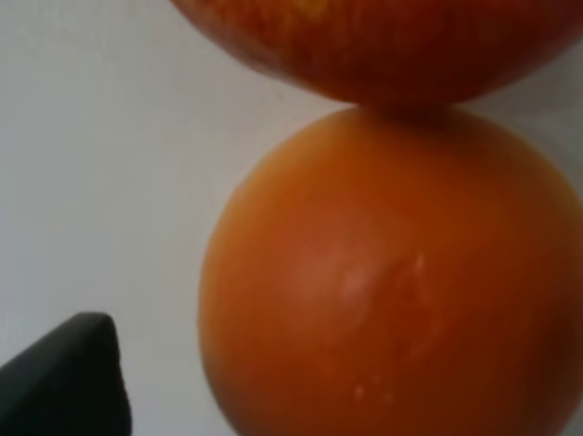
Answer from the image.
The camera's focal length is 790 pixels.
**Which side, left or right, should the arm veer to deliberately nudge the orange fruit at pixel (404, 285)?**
right

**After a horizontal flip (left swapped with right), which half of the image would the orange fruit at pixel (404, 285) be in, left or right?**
left

